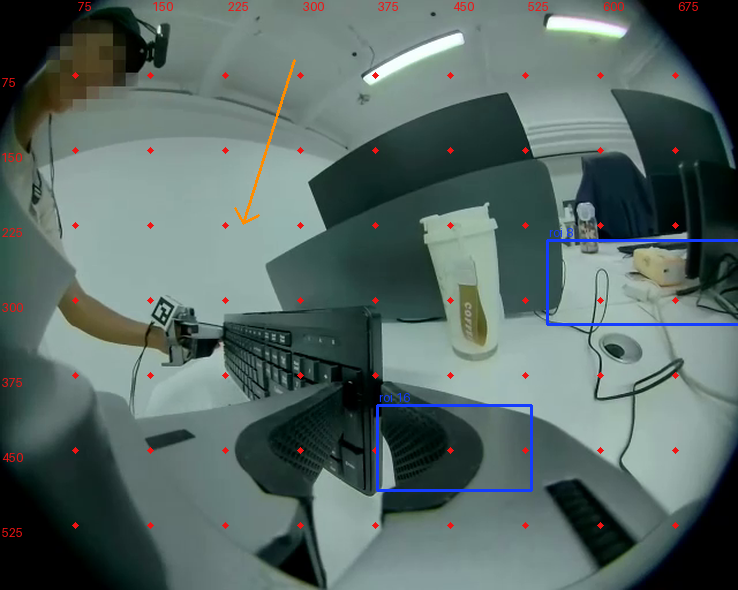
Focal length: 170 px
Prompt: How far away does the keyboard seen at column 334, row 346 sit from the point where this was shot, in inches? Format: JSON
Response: {"value_in": 4.3}

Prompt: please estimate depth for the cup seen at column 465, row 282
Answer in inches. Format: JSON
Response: {"value_in": 6.7}

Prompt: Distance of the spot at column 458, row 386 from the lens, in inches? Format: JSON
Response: {"value_in": 7.1}

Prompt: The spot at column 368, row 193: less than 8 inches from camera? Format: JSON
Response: {"value": false}

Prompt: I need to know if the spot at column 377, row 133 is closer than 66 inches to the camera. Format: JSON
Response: {"value": false}

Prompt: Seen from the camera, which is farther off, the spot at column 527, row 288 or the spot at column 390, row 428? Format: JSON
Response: {"value": "spot at column 527, row 288"}

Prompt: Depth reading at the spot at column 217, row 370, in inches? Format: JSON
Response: {"value_in": 15.5}

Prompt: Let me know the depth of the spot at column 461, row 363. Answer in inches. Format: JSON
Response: {"value_in": 8.5}

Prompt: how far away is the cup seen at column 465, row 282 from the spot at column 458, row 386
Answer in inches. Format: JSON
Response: {"value_in": 4.8}

